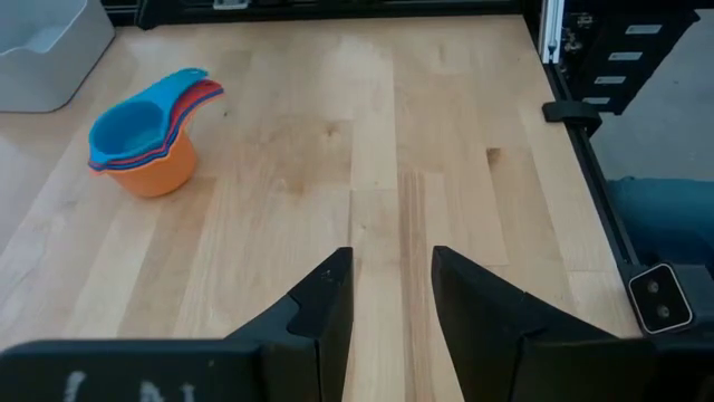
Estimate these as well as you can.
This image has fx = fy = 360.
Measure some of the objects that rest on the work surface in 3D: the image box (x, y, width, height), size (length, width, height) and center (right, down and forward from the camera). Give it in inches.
orange measuring cup: [89, 80, 134, 117]; [5.4, 1.7, 2.4]; [-6.9, -2.1, 14.2] in

